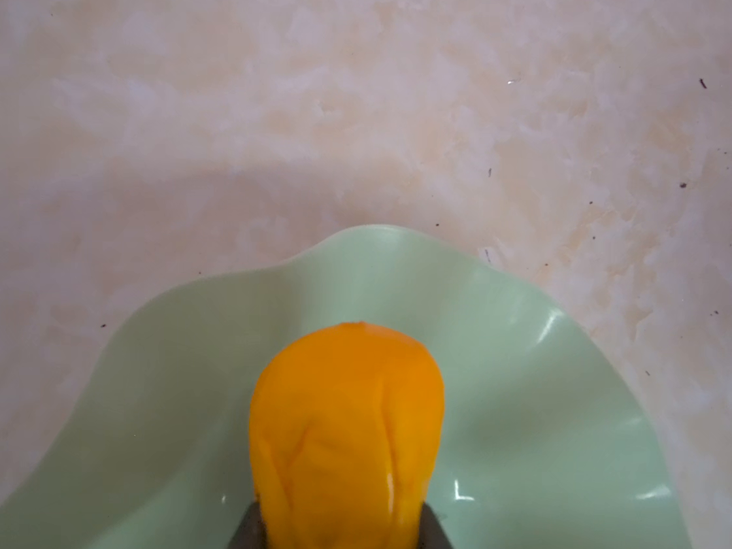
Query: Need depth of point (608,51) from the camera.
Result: The camera is 0.325 m from point (608,51).
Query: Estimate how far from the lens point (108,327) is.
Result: The depth is 0.171 m.
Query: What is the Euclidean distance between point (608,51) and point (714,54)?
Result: The distance is about 0.116 m.
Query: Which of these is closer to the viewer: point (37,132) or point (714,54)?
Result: Pretty sure it's point (37,132).
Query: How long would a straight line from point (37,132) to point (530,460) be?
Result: Roughly 0.244 m in a straight line.
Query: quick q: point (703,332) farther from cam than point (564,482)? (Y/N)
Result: Y.
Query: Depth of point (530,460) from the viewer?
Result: Maybe 0.184 m.
